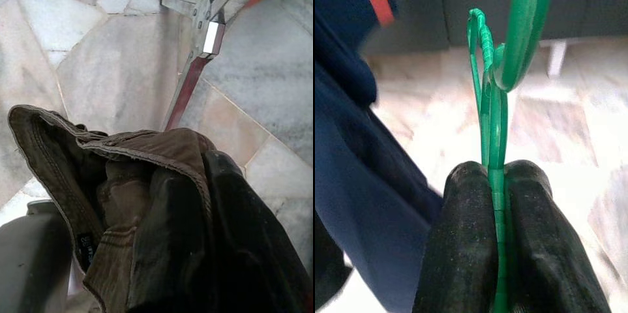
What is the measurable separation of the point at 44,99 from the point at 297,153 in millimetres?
658

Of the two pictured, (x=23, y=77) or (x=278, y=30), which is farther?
(x=278, y=30)

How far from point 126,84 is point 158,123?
0.117m

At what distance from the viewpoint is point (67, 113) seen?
591 millimetres

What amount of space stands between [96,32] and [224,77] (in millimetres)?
324

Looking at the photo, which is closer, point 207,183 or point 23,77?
point 207,183

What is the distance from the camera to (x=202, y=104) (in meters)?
0.650

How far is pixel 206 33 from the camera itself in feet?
0.990

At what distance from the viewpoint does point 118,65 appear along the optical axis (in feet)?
1.977

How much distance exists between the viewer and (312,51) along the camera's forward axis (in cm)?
70.6

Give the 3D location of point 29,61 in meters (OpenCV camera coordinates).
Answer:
(-0.278, -0.208, 0.570)

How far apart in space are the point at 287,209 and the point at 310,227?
3.83 inches

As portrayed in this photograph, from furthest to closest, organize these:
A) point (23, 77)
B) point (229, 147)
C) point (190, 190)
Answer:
point (229, 147) → point (23, 77) → point (190, 190)

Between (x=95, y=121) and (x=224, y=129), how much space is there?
1.052 ft

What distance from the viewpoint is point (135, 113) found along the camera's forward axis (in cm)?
61.7

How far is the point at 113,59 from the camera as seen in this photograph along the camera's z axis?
0.600 m

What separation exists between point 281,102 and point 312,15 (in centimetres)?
24.6

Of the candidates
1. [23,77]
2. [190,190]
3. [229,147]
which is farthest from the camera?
[229,147]

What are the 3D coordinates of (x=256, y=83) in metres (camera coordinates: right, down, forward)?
(0.257, -0.188, 0.677)

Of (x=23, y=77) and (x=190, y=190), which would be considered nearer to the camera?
(x=190, y=190)

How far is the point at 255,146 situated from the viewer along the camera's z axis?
691 mm

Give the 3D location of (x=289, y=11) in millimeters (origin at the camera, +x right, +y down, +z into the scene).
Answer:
(348, -379, 684)

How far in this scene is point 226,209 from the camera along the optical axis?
60mm
